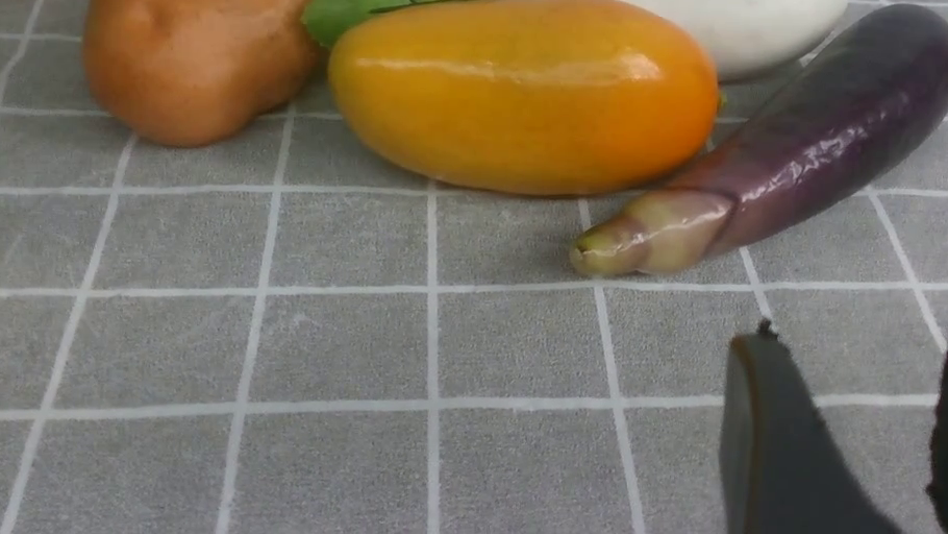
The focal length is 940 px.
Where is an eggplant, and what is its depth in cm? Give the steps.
Location: (849, 118)
Endpoints: (743, 123), (815, 215)
Size in pixels = sqrt((815 - 743)^2 + (215 - 123)^2) = 117 px
True size: about 3.5 cm
Distance from the camera = focal length * true size / size in pixels = 940 * 3.5 / 117 = 28.1 cm
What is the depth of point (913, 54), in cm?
31.0
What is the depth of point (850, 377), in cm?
25.9
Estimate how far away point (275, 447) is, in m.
0.232
